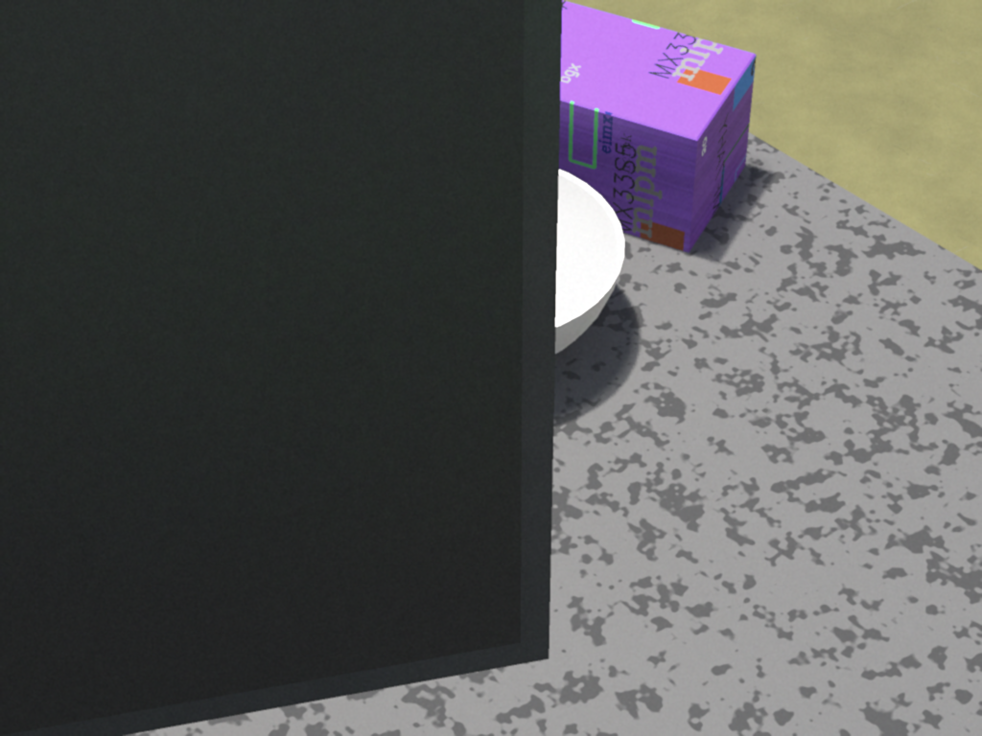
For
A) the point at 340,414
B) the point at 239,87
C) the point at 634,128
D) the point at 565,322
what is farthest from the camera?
the point at 634,128

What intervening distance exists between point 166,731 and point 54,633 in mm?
233

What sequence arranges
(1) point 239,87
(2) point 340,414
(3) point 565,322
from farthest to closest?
(3) point 565,322 > (2) point 340,414 > (1) point 239,87

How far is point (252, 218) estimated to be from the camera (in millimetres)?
514

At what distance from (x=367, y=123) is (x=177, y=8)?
0.06 meters

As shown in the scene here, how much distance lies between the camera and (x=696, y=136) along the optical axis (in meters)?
0.97

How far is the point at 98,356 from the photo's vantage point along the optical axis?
53.4 cm

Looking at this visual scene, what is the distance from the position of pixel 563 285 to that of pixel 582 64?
0.348 feet

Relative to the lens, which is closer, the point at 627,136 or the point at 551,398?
the point at 551,398

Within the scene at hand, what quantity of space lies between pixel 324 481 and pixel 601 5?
5.904ft

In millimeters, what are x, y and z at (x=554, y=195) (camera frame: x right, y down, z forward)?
(16, -42, 530)

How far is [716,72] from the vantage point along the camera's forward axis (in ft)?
3.30

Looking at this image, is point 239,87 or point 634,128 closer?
point 239,87

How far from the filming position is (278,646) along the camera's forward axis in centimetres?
62.5

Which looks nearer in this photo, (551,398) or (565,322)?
(551,398)

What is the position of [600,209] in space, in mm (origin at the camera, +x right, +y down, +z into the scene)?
(49, -71, 969)

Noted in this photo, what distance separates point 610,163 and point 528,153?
0.49m

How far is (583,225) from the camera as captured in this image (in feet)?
3.22

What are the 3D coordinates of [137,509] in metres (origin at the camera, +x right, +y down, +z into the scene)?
(-0.093, 0.037, 0.574)

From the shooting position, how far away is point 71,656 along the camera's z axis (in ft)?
2.00

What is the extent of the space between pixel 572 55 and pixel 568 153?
47 mm

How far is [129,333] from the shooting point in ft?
1.74

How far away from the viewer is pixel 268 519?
0.59 metres
